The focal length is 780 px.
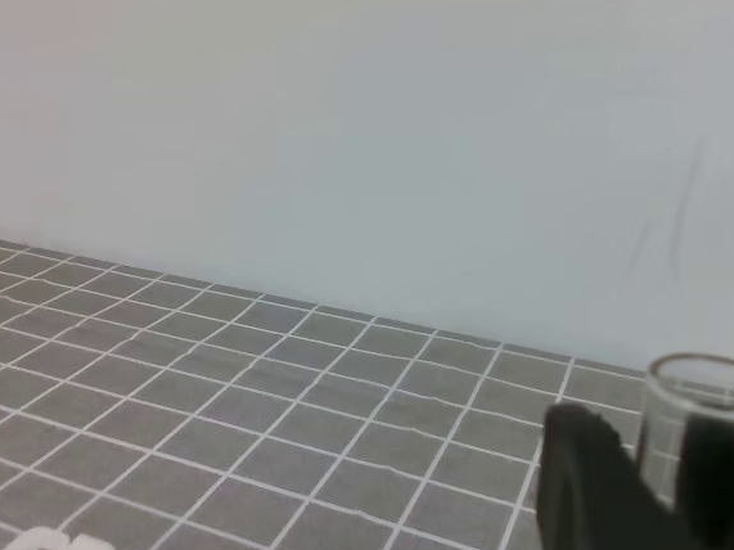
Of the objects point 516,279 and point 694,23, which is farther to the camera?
point 516,279

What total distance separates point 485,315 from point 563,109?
152 millimetres

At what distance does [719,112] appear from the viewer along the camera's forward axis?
453 millimetres

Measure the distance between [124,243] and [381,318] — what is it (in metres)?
0.24

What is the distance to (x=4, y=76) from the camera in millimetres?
649

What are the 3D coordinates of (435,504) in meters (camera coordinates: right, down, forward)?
(0.034, 0.114, 0.386)

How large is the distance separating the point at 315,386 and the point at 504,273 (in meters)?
0.15

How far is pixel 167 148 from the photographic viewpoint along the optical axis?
612mm

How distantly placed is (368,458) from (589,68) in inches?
10.26

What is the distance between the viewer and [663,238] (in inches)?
19.34

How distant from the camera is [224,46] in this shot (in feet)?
1.84

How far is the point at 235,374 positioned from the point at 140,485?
12.0 cm

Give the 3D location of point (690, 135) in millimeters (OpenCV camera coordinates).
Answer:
(187, -80, 463)

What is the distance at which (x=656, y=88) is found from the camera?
46.1cm

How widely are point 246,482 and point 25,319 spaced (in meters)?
0.26

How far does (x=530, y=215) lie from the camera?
1.699 feet

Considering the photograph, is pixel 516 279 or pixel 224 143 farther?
pixel 224 143

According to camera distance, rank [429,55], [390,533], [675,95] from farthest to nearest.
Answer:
[429,55] → [675,95] → [390,533]

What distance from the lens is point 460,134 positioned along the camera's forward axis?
20.31 inches

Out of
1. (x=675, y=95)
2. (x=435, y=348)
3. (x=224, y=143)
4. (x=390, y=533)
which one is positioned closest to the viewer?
(x=390, y=533)

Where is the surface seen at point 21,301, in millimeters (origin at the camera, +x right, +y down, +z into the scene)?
(-266, 20, 598)

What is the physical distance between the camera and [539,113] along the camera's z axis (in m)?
0.49
